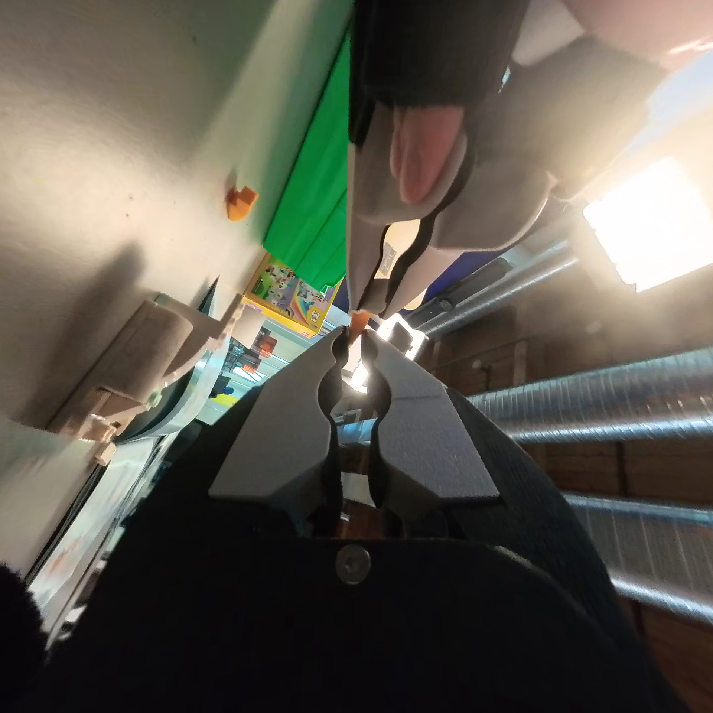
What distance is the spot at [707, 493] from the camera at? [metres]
about 1.746 m

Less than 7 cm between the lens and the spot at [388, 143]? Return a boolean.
false

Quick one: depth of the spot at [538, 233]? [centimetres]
about 261.4 cm

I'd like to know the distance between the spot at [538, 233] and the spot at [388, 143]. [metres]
about 3.131 m

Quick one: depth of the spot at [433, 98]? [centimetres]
about 6.9 cm

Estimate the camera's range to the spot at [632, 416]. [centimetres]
about 160.1 cm

